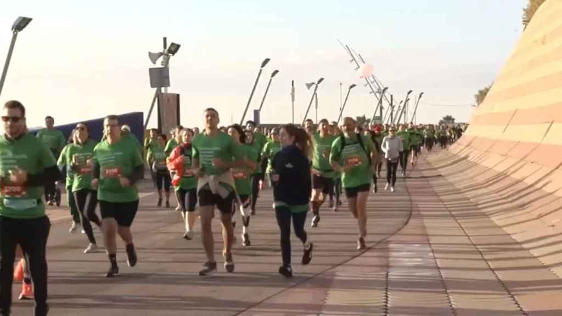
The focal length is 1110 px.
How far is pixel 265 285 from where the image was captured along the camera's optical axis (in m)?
11.2

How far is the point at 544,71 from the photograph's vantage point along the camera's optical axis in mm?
34375

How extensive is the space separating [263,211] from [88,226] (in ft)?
27.7

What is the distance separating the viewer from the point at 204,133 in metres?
12.3

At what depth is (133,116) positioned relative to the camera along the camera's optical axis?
3569 cm

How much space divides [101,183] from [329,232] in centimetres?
600

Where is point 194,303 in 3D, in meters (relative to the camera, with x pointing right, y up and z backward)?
(-0.78, -1.30, -9.94)

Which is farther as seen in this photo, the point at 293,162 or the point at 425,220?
the point at 425,220

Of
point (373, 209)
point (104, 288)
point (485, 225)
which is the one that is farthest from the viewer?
point (373, 209)

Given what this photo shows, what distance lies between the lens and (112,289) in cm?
1089

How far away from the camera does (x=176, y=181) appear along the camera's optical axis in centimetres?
1680

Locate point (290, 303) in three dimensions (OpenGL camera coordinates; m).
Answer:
(0.09, -1.30, -9.91)

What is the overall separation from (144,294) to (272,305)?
139cm

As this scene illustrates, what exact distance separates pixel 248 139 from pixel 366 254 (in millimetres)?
6623

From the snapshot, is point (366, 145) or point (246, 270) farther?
point (366, 145)

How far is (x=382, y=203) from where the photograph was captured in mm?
24125

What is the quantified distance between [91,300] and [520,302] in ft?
12.6

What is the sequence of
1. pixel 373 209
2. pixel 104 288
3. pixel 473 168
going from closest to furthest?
pixel 104 288
pixel 373 209
pixel 473 168

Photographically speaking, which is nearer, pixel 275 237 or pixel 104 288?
pixel 104 288

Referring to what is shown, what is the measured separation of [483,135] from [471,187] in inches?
783

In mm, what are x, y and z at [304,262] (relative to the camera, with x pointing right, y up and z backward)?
(263, -1177, -12523)

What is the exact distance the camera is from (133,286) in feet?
36.5

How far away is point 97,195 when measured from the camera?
1223 cm
